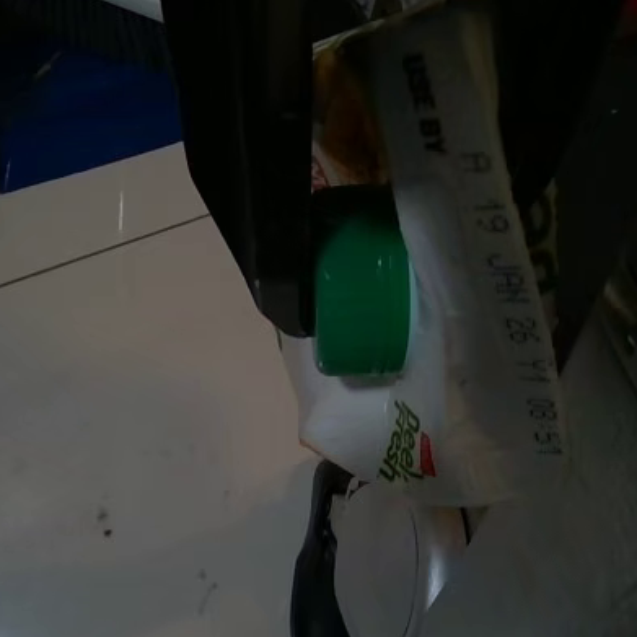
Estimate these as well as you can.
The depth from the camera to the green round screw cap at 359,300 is 8.1 cm.
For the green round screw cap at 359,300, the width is 1.2 cm.
